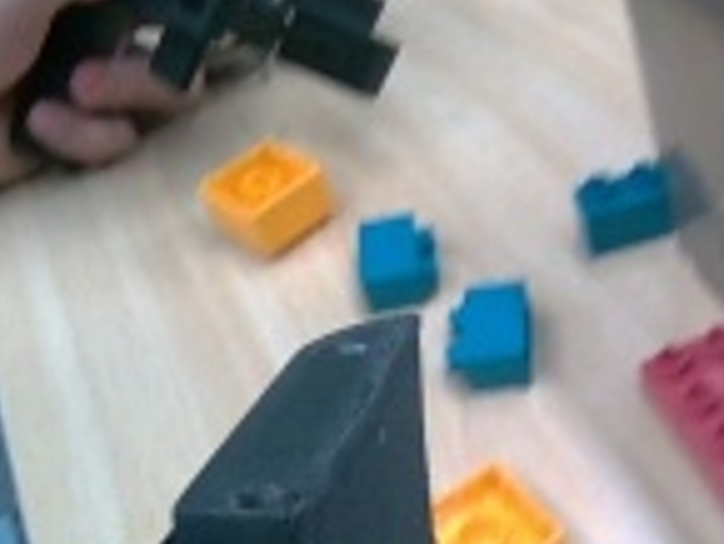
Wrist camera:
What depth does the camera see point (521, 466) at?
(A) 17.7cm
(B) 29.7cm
(B)
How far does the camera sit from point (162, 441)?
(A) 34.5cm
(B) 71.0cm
(A)
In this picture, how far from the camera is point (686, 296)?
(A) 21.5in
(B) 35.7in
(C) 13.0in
(C)
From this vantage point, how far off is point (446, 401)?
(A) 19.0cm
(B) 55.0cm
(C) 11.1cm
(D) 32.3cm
(D)
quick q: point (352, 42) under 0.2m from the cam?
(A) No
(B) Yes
(A)
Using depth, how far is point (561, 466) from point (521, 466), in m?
0.011m.
